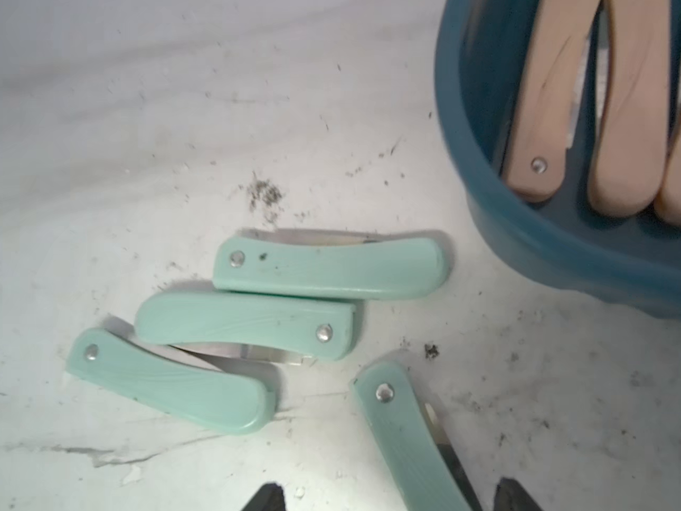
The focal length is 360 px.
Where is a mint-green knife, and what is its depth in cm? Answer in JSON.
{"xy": [304, 267], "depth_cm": 14.2}
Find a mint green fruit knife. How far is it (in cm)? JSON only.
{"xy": [273, 329], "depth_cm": 14.3}
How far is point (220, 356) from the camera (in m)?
0.15
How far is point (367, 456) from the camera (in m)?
0.13
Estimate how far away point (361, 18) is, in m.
0.17
